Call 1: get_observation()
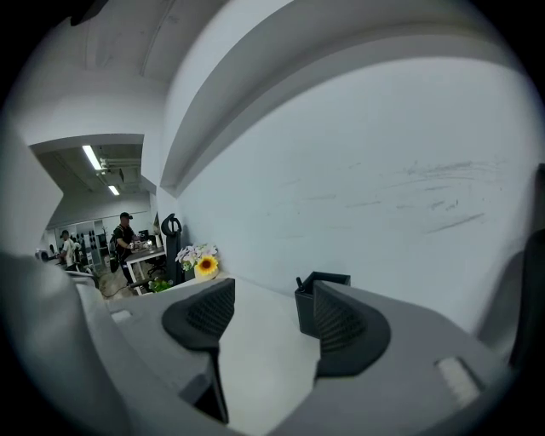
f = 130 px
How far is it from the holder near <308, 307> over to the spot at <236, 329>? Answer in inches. 7.9 in
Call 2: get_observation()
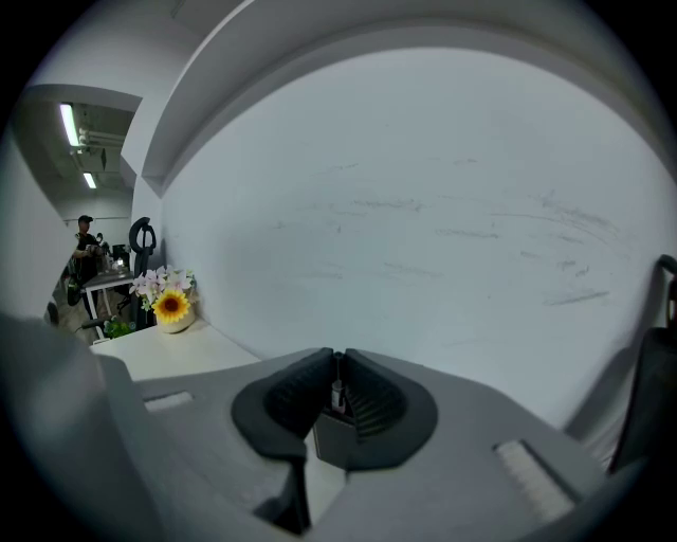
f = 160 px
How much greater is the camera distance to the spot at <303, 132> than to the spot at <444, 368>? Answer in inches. 1.5 in
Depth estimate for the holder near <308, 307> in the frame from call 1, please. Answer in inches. 7.8 in
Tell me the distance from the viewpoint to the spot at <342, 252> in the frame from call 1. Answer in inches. 10.4 in
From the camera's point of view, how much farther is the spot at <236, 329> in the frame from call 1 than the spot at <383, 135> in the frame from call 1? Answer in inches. 2.8 in
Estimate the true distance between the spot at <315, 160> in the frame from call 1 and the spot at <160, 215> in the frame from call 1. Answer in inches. 56.1 in
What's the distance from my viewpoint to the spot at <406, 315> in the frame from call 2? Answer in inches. 6.9 in
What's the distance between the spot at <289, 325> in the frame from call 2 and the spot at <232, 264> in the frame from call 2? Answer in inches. 7.2 in
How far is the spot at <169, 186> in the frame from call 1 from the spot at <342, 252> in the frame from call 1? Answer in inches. 59.1 in
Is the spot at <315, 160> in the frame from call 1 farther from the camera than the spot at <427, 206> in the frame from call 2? yes
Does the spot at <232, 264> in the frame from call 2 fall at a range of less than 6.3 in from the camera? no
